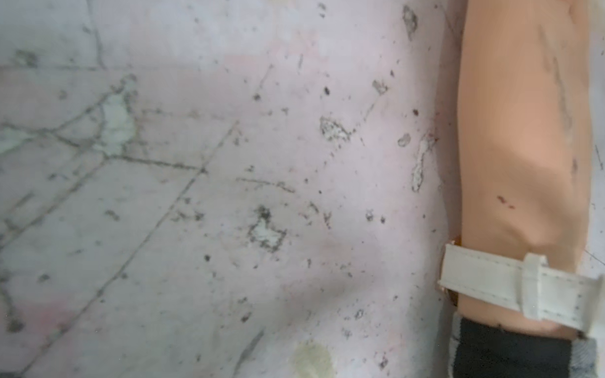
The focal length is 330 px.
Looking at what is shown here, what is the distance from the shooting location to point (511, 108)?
0.341 ft

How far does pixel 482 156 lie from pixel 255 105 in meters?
0.078

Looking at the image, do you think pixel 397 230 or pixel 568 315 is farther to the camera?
pixel 397 230

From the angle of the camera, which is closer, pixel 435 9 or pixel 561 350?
pixel 561 350

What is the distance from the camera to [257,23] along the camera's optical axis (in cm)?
10.0

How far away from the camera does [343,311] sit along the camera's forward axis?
4.50 inches

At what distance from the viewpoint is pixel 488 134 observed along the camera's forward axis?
0.107 metres

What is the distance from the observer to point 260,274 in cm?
10.3

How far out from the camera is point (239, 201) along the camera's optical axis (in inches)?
3.91

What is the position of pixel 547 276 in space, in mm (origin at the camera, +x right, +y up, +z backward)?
(77, -26, -92)

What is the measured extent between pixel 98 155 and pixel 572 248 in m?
0.148

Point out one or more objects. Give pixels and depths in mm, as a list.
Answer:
- watch (508, 283): 102 mm

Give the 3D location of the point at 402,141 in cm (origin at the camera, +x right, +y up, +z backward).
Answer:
(3.8, 1.7, -12.2)

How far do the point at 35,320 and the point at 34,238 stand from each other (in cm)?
1.7

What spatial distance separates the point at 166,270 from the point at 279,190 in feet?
0.118

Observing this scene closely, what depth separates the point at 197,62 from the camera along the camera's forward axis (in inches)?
3.71

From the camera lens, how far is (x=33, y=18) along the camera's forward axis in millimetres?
82

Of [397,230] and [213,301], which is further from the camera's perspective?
[397,230]
